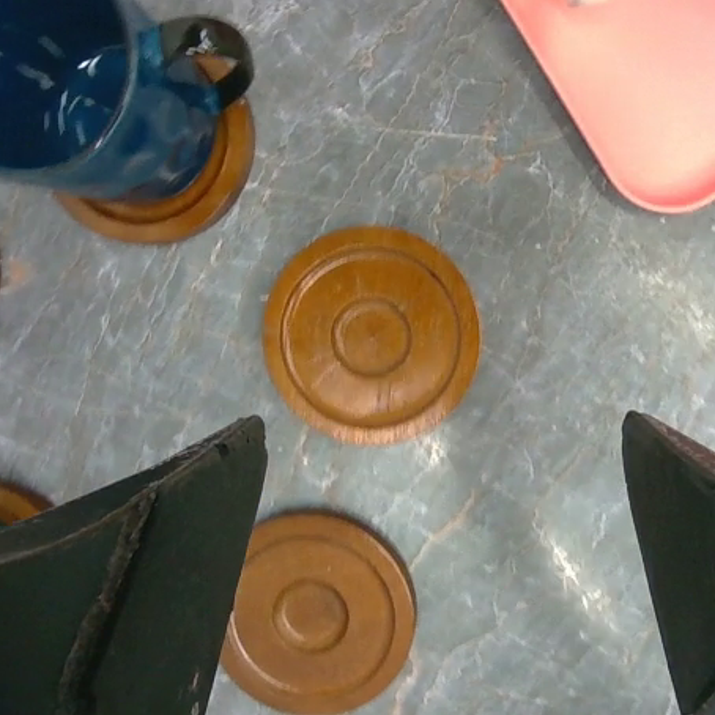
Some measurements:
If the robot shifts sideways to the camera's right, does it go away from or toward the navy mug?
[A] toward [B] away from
B
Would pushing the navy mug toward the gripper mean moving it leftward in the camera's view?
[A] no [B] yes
A
